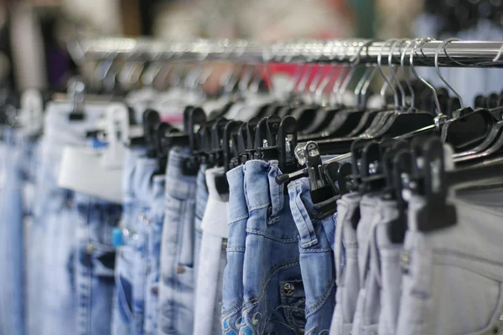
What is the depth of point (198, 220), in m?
2.067
